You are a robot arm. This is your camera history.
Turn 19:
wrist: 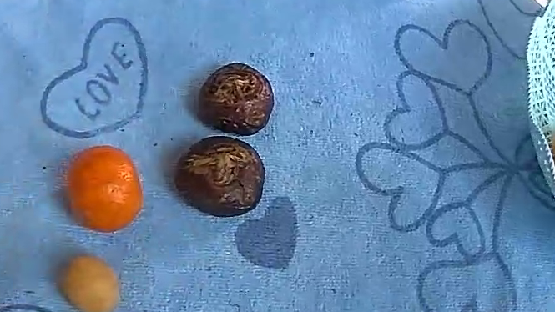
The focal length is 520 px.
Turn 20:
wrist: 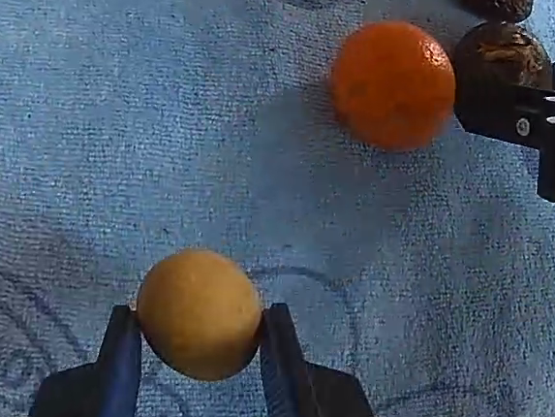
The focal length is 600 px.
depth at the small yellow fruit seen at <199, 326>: 4.3 inches
